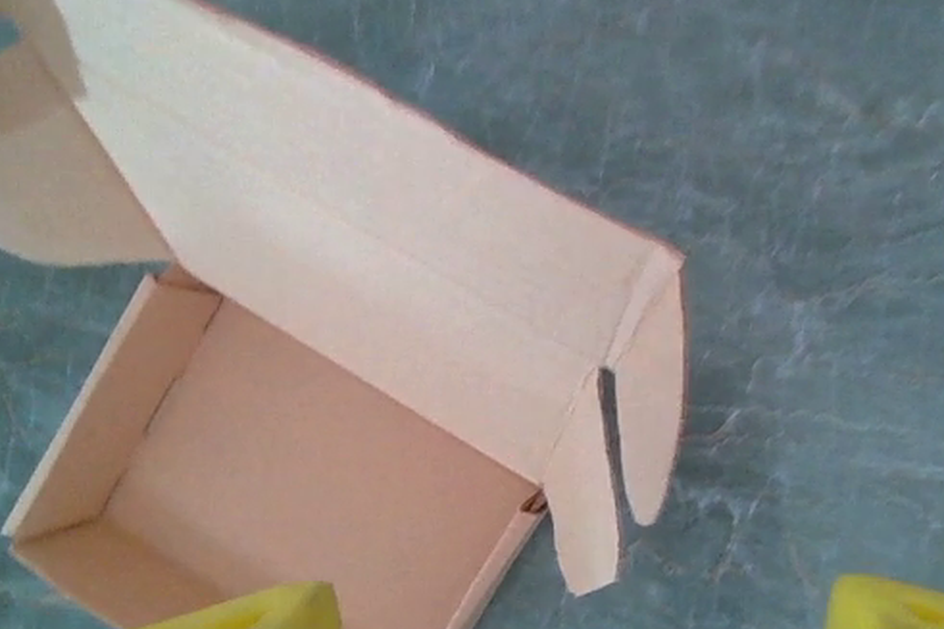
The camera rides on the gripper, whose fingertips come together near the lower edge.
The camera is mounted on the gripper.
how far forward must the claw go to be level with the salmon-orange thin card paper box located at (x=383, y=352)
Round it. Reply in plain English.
Counting only the direction the gripper points, the salmon-orange thin card paper box is ahead of the jaw tips by 11cm.

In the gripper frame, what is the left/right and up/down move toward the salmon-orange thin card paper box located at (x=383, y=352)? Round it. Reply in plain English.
The alignment correction needed for the salmon-orange thin card paper box located at (x=383, y=352) in the tool frame is 5cm to the left and 2cm down.

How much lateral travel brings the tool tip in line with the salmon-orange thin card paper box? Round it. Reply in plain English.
Measured sideways from the fingers, the position of the salmon-orange thin card paper box is 5cm to the left.

